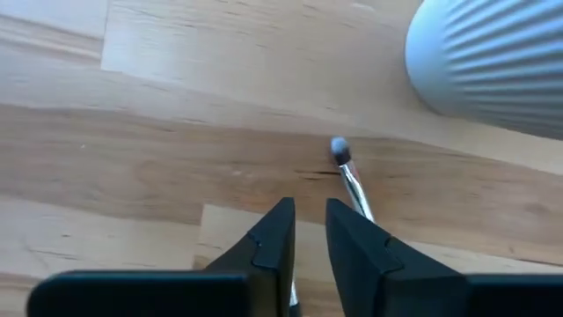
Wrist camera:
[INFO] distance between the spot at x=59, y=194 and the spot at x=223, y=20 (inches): 3.7
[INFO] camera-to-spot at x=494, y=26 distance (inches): 2.5
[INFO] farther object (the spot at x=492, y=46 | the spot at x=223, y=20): spot at x=223, y=20
